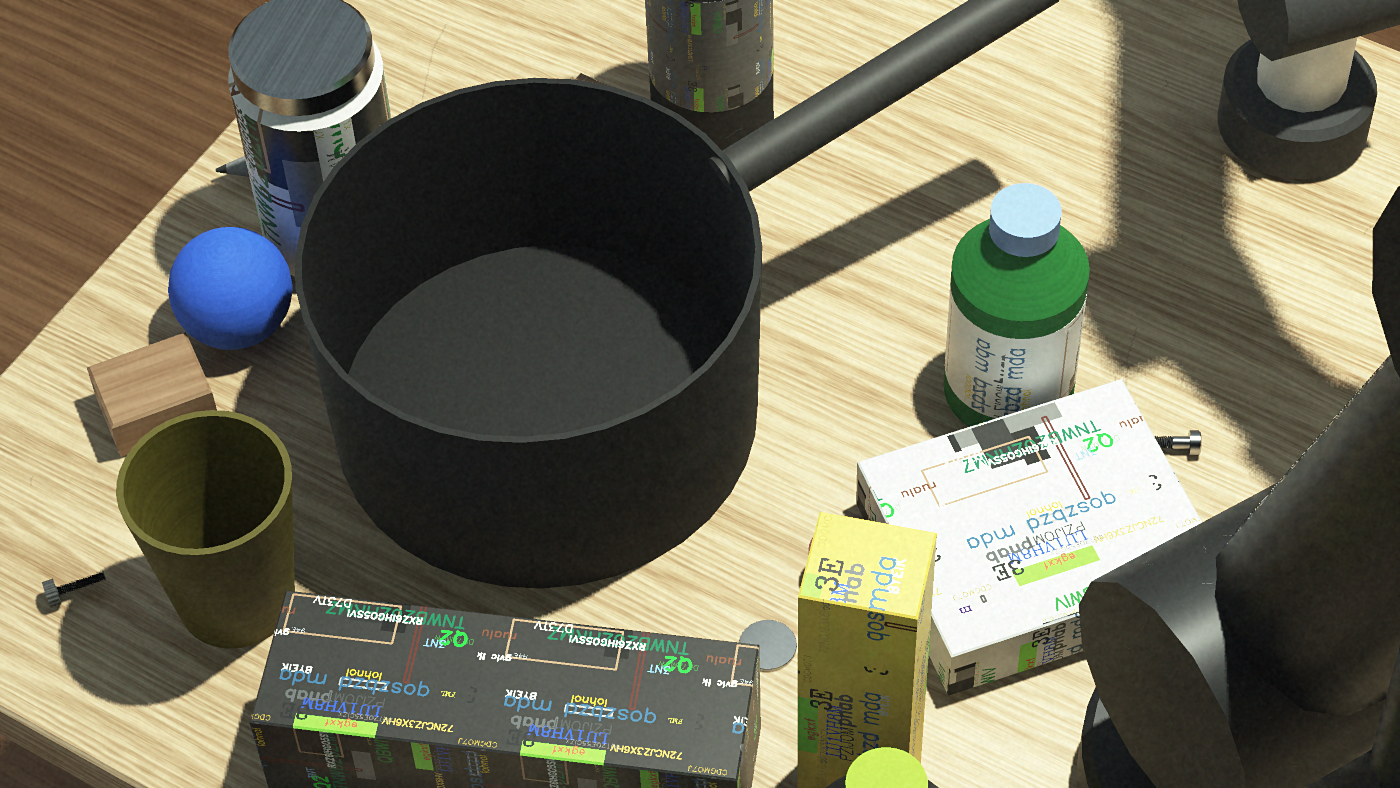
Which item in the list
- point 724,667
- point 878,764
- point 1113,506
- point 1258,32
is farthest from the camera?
point 1258,32

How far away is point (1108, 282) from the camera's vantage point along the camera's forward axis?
1404mm

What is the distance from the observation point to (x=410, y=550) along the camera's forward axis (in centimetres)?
132.2

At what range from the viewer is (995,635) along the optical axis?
4.110ft

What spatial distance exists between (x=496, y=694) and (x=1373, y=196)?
0.513 metres

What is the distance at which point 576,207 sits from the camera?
4.587 feet

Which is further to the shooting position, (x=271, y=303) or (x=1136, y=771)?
(x=271, y=303)

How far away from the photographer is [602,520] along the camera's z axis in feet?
4.182

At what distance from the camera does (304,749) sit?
1207mm

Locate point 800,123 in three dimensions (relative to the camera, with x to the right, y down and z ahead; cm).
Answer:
(4.4, -11.8, 130.7)

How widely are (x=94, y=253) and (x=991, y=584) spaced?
4.119ft

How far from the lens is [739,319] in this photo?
49.27 inches

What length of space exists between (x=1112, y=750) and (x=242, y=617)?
371 mm

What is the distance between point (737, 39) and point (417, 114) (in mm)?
159

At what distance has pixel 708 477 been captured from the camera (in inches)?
51.27

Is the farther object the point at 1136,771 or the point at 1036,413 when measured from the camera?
the point at 1036,413

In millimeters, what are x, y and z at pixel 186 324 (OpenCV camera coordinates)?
(-235, -32, 1365)
